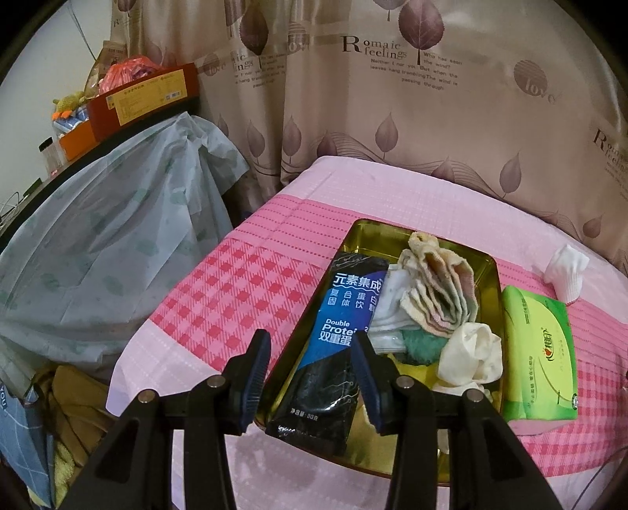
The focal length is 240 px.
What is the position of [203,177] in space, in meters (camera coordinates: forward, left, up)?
(0.626, 0.317, 0.275)

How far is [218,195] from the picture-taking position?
0.754 m

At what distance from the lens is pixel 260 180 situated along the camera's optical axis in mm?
591

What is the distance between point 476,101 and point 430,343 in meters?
0.449

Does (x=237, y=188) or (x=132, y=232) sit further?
(x=237, y=188)

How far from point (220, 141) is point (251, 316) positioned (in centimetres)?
64.5

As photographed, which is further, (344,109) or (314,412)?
(344,109)

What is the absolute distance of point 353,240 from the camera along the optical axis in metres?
0.269

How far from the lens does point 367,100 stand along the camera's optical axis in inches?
15.92

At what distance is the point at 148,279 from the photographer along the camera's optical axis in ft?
1.892

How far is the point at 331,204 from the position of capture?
380 millimetres

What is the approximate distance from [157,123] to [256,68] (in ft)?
1.099

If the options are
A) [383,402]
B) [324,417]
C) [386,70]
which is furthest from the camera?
[386,70]

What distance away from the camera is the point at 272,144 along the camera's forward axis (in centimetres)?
50.7

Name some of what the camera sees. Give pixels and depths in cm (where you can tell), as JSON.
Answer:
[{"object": "leaf-print curtain", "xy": [432, 118], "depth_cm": 35.7}, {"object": "pink checked bedspread", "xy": [220, 290], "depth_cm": 26.6}, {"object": "green tissue pack", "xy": [540, 353]}, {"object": "gold tin", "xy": [365, 232], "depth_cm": 27.4}]

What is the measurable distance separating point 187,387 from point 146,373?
56mm

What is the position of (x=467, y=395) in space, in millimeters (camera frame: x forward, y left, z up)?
(62, -55, -44)

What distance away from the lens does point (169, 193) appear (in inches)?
22.50
